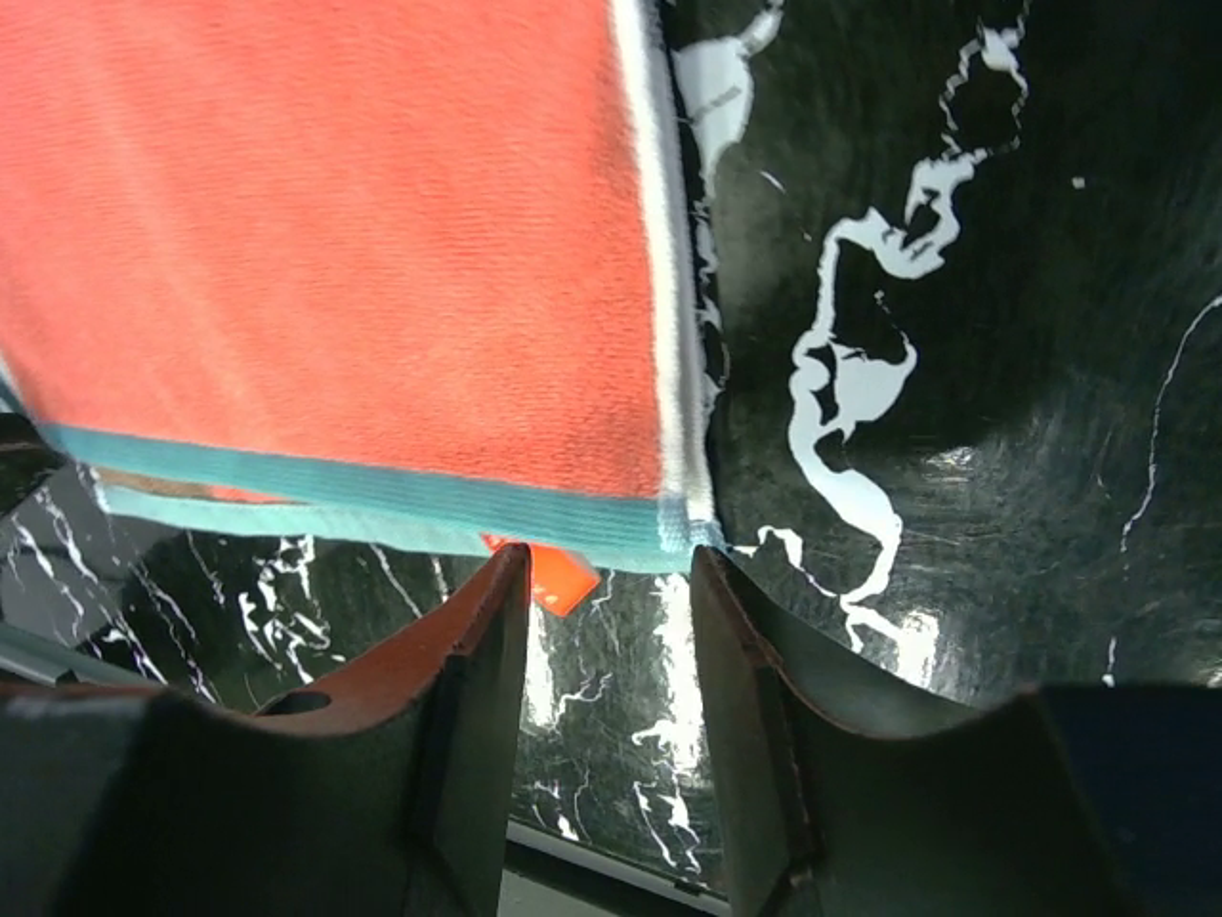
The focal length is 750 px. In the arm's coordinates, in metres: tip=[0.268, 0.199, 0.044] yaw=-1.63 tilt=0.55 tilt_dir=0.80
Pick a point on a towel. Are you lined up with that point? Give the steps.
Towel: pixel (346, 262)
Where the gripper would land: (665, 491)
Offset right in the picture ≈ -0.084 m
Offset up in the picture ≈ 0.045 m
Picture right, in the arm's axes = (cos(yaw), sin(yaw)) = (cos(-1.63), sin(-1.63)) = (-0.059, -0.998)
Picture up, in the arm's axes = (-sin(yaw), cos(yaw)) = (0.998, -0.059)
Move = offset right * picture right + offset up * picture up = -0.084 * (-0.059, -0.998) + 0.045 * (0.998, -0.059) = (0.050, 0.081) m
New position = tip + move = (0.268, 0.199) + (0.050, 0.081) = (0.318, 0.280) m
Distance to move = sqrt(0.050^2 + 0.081^2) = 0.095 m
Lined up (within 0.02 m)? 0.095 >= 0.02, so no
